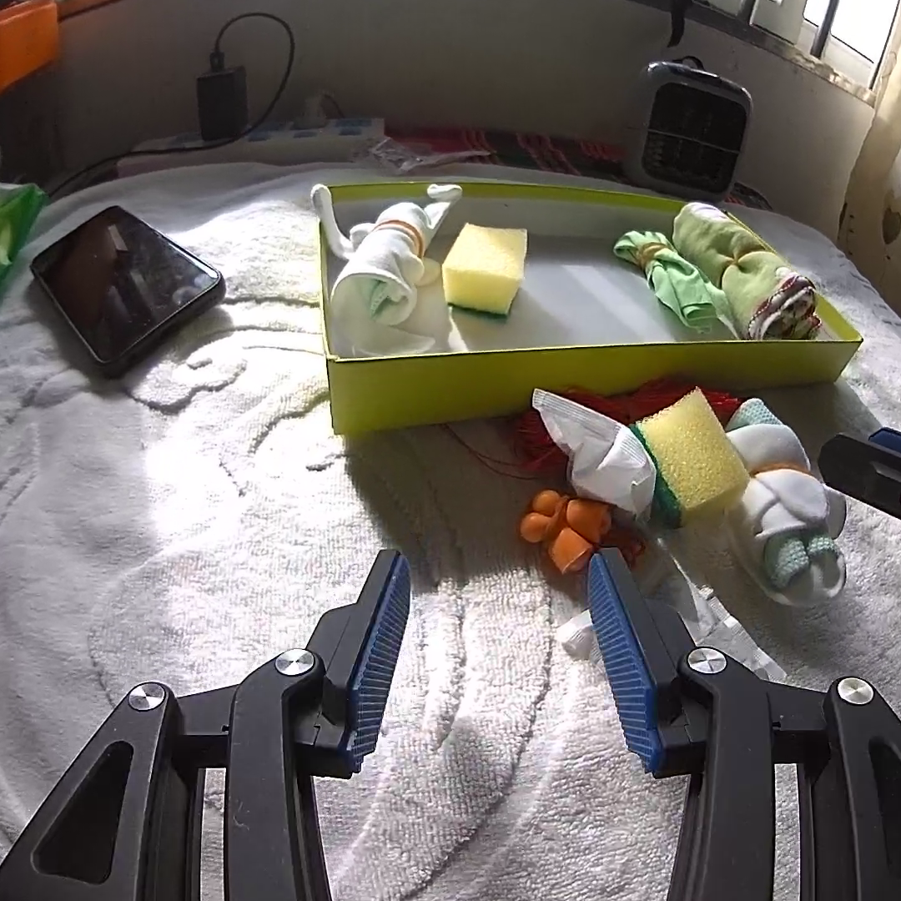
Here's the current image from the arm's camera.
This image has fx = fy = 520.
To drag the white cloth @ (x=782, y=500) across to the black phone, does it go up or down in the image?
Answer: up
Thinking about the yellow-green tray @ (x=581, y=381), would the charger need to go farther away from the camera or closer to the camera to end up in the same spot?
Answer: closer
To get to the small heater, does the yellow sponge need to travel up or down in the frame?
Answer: up
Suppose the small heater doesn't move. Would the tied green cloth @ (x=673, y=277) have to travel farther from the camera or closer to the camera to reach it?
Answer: farther
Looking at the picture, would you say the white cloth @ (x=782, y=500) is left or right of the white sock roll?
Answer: right
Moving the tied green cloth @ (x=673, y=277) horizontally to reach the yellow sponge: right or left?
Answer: left
